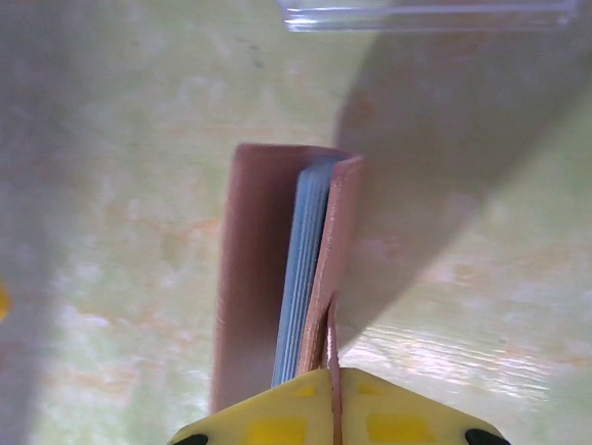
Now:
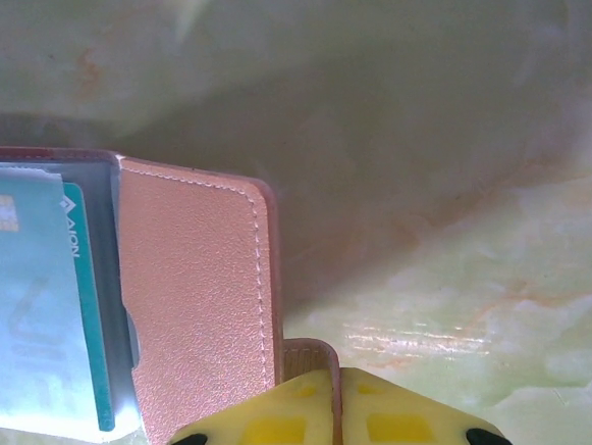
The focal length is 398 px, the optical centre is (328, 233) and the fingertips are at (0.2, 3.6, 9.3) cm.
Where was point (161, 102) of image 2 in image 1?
[420, 137]
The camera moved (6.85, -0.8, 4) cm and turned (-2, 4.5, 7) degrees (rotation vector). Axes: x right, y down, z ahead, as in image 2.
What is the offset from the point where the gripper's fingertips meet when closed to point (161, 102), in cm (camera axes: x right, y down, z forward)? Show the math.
In image 1: (420, 137)
Lens distortion: small
Without the rotation = (420, 137) rotated by (2, -4.5, -7) degrees = (375, 115)
Disparity in x = 375 - 161 = 214 px
Pixels from centre = 375 - 328 = 47 px
Depth = (focal length · move right - pixels from centre · move ahead) / disparity = (398 · 6.85 - 47 · 4) / 214 = (2726.3 - 188) / 214 = 2538.3 / 214 = 11.9 cm
Right of the camera = (x - centre x) · depth / focal length = (161 - 328) · 11.9 / 398 = -5.0 cm
Down from the camera = (y - centre y) · depth / focal length = (102 - 233) · 11.9 / 398 = -3.9 cm
From the fingertips = (right, down, depth) - fingertips = (-5.0, -3.9, 11.9) - (0.2, 3.6, 9.3) = (-5.2, -7.5, 2.6) cm
Between the fingers? no
